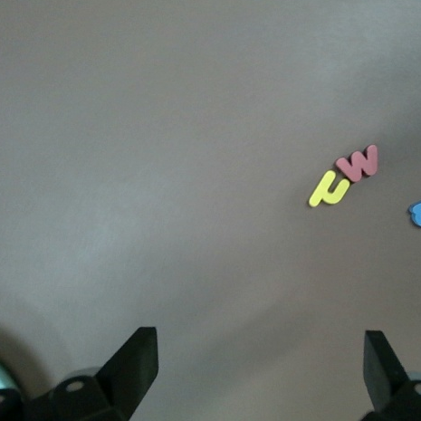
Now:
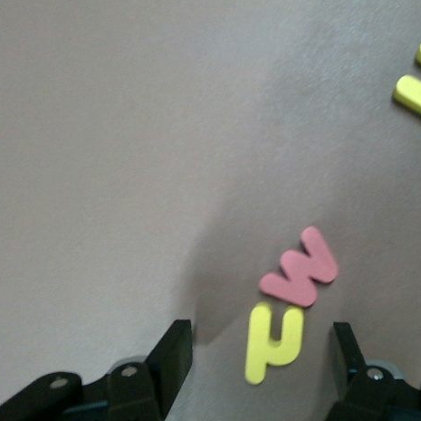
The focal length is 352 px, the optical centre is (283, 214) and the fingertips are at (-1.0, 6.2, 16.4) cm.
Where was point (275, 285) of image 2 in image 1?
[343, 165]
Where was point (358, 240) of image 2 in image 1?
[391, 163]
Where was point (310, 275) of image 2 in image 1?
[362, 168]
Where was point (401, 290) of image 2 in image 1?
[397, 196]
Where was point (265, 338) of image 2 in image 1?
[327, 187]
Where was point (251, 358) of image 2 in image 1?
[315, 193]
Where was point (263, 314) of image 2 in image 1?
[331, 175]
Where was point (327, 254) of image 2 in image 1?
[375, 162]
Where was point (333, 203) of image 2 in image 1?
[388, 140]
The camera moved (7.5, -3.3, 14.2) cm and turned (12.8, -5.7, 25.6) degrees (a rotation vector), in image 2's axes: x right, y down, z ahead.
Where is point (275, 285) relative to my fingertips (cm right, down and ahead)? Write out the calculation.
In image 1: (343, 165)
Lens distortion: small
With the camera's turn undone = (343, 165) rotated by (-12.8, 5.7, -25.6) degrees = (368, 212)
Shift in x = 368 - 275 = 93 px
Pixels from centre = 368 - 283 = 85 px
Depth = (focal length × move right - pixels from centre × move ahead) / shift = (352 × 7.5 - 85 × 14.2) / 93 = (2640 - 1207) / 93 = 1433 / 93 = 15.4 cm
Right of the camera = (x - centre x) × depth / focal length = (275 - 283) × 15.4 / 352 = -0.4 cm
Down from the camera = (y - centre y) × depth / focal length = (285 - 214) × 15.4 / 352 = 3.1 cm
From the fingertips = (right, down, depth) - fingertips = (-0.4, 3.1, 15.4) - (-1.0, 6.2, 16.4) = (0.6, -3.1, -1.0) cm
Would closing now pinch that exact spot? no
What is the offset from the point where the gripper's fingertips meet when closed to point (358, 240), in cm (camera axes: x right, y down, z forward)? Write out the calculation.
In image 1: (391, 163)
Lens distortion: small
With the camera's turn undone = (391, 163) rotated by (-12.8, 5.7, -25.6) degrees = (411, 189)
Shift in x = 411 - 358 = 53 px
Pixels from centre = 411 - 283 = 128 px
Depth = (focal length × move right - pixels from centre × move ahead) / shift = (352 × 7.5 - 128 × 14.2) / 53 = (2640 - 1817.6) / 53 = 822.4 / 53 = 15.5 cm
Right of the camera = (x - centre x) × depth / focal length = (358 - 283) × 15.5 / 352 = 3.3 cm
Down from the camera = (y - centre y) × depth / focal length = (240 - 214) × 15.5 / 352 = 1.1 cm
From the fingertips = (right, down, depth) - fingertips = (3.3, 1.1, 15.5) - (-1.0, 6.2, 16.4) = (4.3, -5.1, -0.9) cm
Would closing now pinch that exact spot? no
